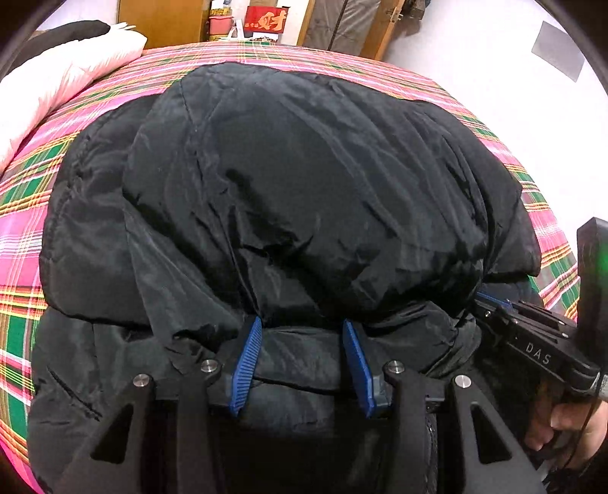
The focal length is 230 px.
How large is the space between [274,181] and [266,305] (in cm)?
5.9

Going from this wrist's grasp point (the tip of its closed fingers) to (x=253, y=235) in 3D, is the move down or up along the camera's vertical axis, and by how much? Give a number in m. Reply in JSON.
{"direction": "up", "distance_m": 0.047}

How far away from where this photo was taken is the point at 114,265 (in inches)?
4.00

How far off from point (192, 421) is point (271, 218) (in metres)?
0.088

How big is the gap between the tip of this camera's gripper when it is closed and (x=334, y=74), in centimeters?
66.3

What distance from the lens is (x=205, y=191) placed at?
106mm

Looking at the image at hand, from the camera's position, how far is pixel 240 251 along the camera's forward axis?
0.353 feet

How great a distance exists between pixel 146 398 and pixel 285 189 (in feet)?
0.342

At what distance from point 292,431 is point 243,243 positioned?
0.091 metres

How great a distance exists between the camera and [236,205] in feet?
0.351

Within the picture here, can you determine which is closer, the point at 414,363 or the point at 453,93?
the point at 414,363

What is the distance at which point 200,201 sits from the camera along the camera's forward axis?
0.348ft

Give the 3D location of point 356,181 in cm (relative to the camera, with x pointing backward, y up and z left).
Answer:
(-10.9, 4.0, -2.8)

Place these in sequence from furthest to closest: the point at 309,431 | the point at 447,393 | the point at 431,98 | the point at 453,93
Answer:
the point at 453,93 > the point at 431,98 > the point at 309,431 > the point at 447,393

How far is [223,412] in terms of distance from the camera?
0.061m

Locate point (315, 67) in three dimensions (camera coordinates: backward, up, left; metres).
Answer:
(-0.499, 0.558, -0.043)

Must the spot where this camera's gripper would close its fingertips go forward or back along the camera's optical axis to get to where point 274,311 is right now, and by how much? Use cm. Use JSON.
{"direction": "back", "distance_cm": 2.0}

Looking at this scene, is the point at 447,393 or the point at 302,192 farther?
the point at 302,192

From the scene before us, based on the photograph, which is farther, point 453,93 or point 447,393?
point 453,93

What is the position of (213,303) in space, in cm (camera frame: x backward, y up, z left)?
(-10.6, -2.0, 4.1)

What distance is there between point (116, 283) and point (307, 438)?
127mm

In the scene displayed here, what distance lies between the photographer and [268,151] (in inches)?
4.21

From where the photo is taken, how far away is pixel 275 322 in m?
0.113

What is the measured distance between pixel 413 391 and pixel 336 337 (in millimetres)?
57

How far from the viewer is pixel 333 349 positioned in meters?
0.109

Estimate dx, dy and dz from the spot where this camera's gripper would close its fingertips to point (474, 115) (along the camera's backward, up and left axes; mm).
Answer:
(-447, 598, -672)

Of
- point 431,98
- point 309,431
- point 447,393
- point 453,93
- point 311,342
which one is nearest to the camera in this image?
point 447,393
